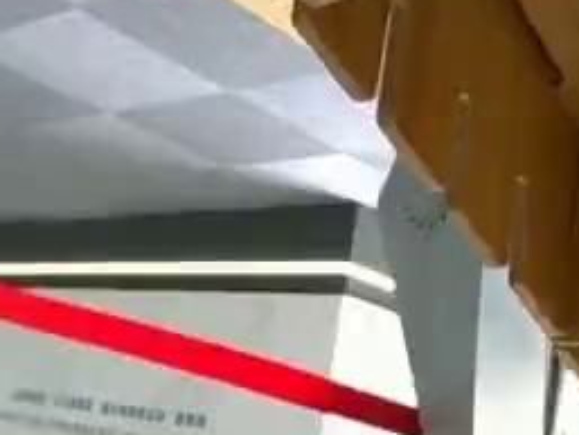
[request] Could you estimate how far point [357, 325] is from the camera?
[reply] The depth is 3.22 metres.
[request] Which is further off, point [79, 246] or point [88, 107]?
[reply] Point [79, 246] sits farther back.
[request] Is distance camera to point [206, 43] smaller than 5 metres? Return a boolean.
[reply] true
